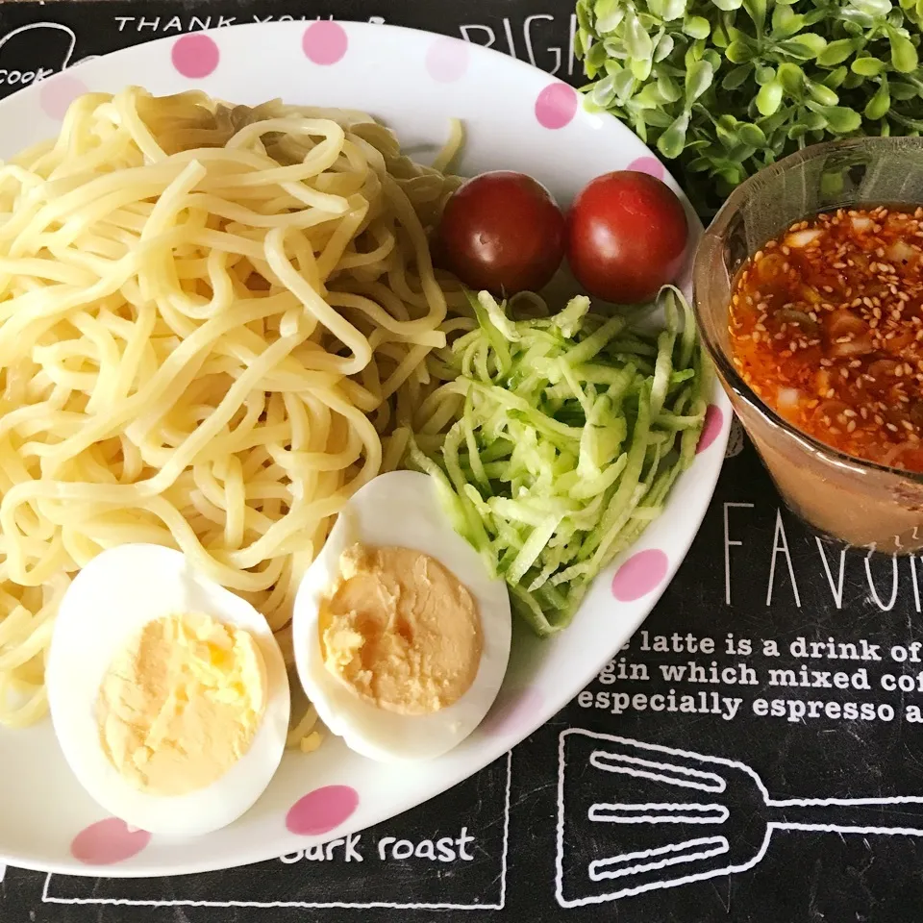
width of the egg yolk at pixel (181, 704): 0.030 m.
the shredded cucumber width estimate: 0.046 m.
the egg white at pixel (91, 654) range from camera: 0.240 m.
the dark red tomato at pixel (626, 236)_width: 0.024 m.
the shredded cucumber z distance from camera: 0.250 m.
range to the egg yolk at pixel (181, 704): 0.235 m.
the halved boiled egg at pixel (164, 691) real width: 0.044 m.
